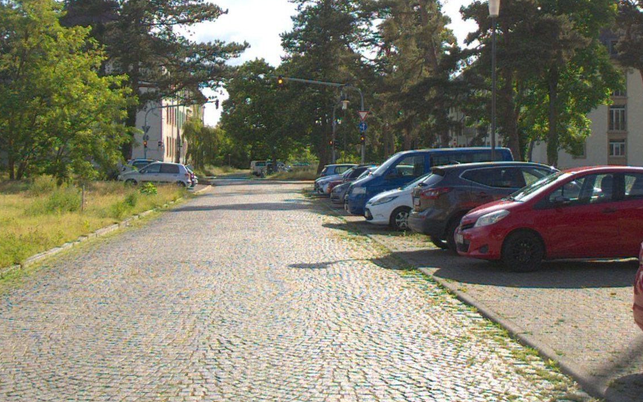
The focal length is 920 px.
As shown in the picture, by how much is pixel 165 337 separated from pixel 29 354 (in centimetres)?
117

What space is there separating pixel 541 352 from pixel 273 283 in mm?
4905

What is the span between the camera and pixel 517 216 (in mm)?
13730

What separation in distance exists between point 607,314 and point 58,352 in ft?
18.5

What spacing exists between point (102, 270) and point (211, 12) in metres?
57.1

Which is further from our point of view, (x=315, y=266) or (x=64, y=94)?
(x=64, y=94)

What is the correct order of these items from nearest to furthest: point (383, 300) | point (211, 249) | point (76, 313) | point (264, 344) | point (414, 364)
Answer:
point (414, 364), point (264, 344), point (76, 313), point (383, 300), point (211, 249)

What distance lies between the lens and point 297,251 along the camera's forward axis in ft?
53.6

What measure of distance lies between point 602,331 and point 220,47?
6155 cm

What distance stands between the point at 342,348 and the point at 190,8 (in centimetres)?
6490

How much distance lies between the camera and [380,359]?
24.3 feet

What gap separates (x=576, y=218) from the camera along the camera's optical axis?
13.7m

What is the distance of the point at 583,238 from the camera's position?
13.8 metres

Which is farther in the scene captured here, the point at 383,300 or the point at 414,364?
the point at 383,300

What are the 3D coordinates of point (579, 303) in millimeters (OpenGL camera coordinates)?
(2930, -1108, -10580)

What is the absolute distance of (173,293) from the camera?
11071 millimetres

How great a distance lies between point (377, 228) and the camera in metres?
23.6

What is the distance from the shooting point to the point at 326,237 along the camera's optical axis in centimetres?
2050

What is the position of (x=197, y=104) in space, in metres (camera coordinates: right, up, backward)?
(-8.83, 6.52, -65.34)

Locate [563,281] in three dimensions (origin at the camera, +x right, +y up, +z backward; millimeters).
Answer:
(3294, -1044, -12685)

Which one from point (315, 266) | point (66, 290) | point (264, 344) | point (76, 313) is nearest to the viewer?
point (264, 344)

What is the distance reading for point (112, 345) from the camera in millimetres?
7843

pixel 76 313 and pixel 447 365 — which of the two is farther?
pixel 76 313
